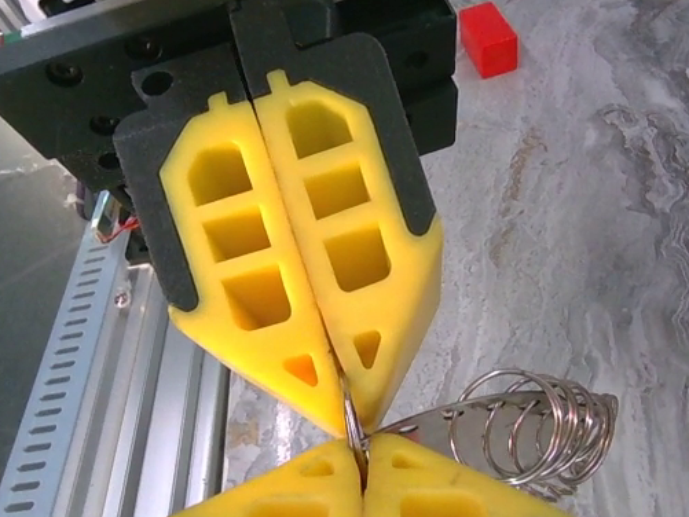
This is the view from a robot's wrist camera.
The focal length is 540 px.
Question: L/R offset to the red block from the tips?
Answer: Right by 4.0in.

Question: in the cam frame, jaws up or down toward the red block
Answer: Up.

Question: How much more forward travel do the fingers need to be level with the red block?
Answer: 15.0in.

